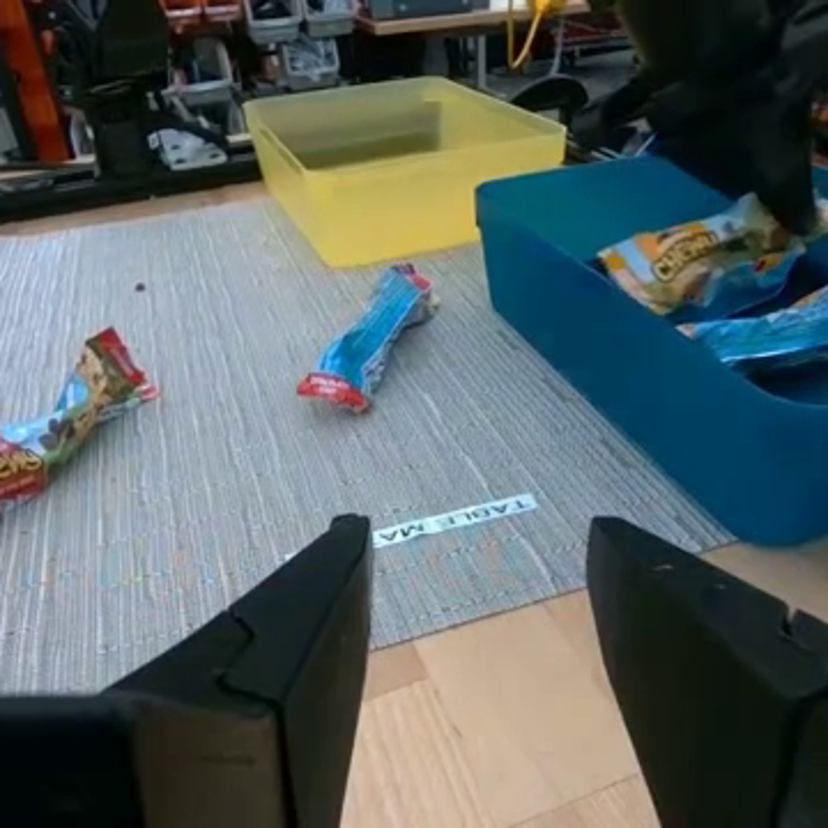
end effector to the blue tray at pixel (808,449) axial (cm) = 12.1
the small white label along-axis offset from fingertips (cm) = 16.9
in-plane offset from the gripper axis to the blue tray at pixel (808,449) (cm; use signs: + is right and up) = (11.5, -3.6)
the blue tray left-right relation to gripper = right
